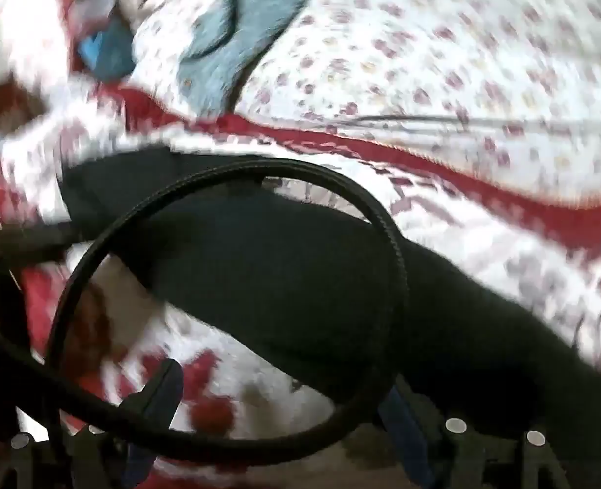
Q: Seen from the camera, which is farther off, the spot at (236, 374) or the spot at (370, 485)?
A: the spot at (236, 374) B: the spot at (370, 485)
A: A: the spot at (236, 374)
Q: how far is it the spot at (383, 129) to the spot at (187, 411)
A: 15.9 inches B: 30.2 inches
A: A: 15.9 inches
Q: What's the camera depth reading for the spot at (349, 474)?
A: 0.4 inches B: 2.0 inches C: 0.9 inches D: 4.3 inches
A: D: 4.3 inches
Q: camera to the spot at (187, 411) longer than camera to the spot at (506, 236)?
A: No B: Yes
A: A: No
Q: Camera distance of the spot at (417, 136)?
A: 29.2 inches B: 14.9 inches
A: B: 14.9 inches
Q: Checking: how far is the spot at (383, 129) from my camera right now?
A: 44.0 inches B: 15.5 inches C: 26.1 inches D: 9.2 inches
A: B: 15.5 inches
